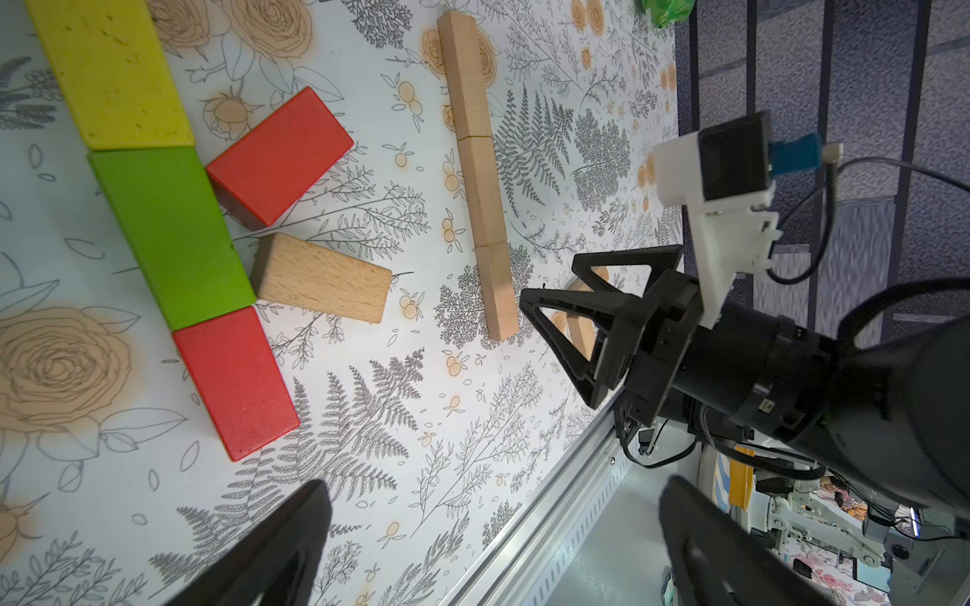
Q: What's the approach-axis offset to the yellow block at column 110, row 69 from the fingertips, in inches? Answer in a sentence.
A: Moving straight along its axis, the tool tip reaches the level of the yellow block at column 110, row 69 after 2.8 in.
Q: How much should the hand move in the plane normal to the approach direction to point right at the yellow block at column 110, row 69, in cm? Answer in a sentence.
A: The in-plane displacement from the gripper axis to the yellow block at column 110, row 69 amounts to 12.7 cm to the left and 10.1 cm up.
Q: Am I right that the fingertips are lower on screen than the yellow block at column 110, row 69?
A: Yes.
